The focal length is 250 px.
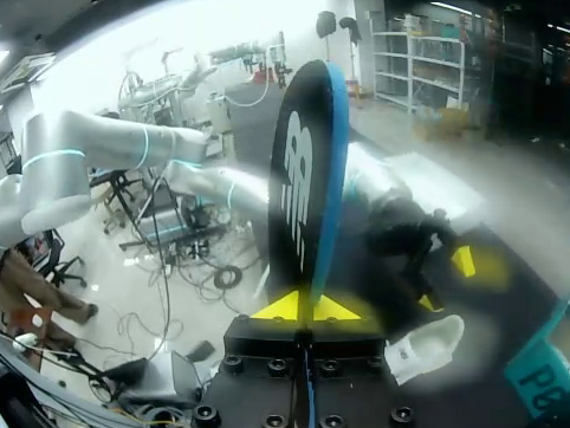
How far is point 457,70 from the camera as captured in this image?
241.9 centimetres

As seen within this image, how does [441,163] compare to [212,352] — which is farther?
[441,163]

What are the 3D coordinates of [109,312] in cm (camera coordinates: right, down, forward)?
(-137.1, 76.9, 146.9)

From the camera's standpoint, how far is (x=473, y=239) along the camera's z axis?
0.59 metres

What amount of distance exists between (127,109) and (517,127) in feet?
17.69

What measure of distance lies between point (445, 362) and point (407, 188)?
366 millimetres

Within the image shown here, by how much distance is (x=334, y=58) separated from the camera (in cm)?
406.5

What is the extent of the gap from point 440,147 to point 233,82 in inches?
133.45

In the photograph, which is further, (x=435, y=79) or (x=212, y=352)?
(x=435, y=79)

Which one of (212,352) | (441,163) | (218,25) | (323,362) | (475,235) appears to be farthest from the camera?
(218,25)

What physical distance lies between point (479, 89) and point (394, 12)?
9.242 feet

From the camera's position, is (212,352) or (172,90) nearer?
(212,352)

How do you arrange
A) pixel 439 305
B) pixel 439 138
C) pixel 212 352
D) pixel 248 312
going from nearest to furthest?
pixel 439 305 < pixel 212 352 < pixel 248 312 < pixel 439 138

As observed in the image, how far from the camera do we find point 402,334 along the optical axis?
1.473 ft

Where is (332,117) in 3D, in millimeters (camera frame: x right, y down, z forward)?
(15, -31, 75)

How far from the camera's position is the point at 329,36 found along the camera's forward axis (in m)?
3.79

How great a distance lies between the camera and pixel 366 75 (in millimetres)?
4353

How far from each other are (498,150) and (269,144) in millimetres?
3198

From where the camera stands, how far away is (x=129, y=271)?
1799 mm

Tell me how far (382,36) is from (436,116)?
2665 mm

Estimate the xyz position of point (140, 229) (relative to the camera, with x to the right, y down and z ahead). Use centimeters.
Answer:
(-118.2, 14.1, 179.0)

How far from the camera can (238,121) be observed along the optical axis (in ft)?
6.16

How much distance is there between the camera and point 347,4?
3.46 m
